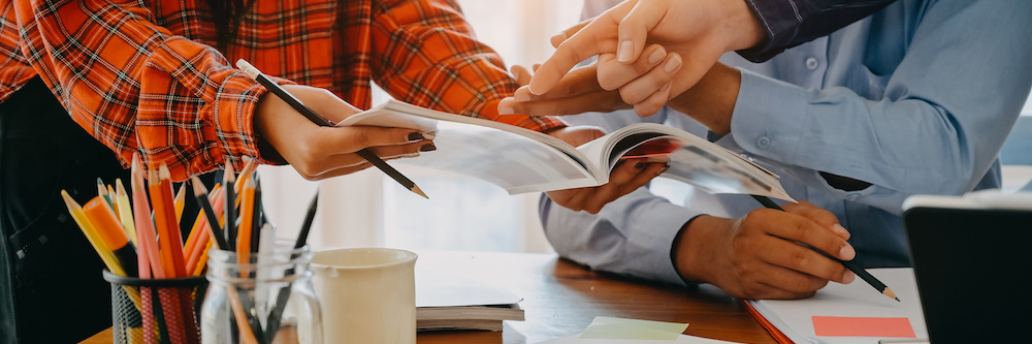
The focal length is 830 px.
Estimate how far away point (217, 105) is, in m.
0.740
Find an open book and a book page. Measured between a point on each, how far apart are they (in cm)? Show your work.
Open book: pixel (560, 158), depth: about 68.3 cm
Book page: pixel (484, 150), depth: about 71.7 cm
Offset in the image plane: about 6.5 cm
Depth offset = 71.7 - 68.3 = 3.4 cm
Straight-line distance = sqrt(offset in the image plane^2 + depth offset^2) = sqrt(6.5^2 + 3.4^2) = 7.3 cm
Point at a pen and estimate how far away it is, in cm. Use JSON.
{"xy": [325, 123], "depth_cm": 70.7}
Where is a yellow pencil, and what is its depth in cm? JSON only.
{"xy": [92, 235], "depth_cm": 54.3}
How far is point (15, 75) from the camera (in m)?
0.892
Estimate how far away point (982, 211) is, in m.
0.444
